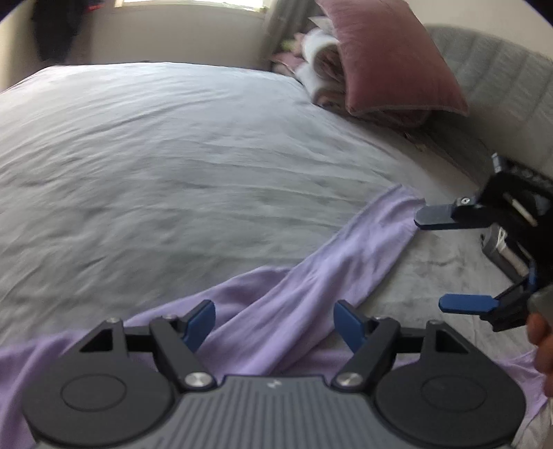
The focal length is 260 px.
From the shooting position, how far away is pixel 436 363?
6.0 cm

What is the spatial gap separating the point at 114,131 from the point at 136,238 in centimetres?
28.7

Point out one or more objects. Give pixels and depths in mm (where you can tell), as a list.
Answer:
- grey padded headboard (490,68)
- grey bed sheet (156,155): 330 mm
- pink pillow (390,59): 572 mm
- lilac long-sleeved garment (248,345): 164 mm

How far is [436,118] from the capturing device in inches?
32.02

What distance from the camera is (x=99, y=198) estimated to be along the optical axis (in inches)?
9.52

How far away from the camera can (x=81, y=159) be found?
0.285m

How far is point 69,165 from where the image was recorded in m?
0.269

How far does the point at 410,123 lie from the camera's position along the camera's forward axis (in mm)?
839

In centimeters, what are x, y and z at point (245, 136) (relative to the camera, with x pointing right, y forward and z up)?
(-5.2, 44.4, 19.6)

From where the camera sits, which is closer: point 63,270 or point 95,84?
point 63,270

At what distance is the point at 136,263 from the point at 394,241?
30.7cm

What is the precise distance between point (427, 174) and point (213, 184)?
555mm

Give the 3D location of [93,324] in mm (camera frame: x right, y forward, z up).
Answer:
(-134, 151, -60)

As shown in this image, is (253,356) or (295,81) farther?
(295,81)

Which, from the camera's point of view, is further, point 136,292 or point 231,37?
point 231,37

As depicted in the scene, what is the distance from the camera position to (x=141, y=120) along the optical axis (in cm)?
41.2

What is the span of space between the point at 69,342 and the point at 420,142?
1071mm

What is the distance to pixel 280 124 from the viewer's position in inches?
21.26
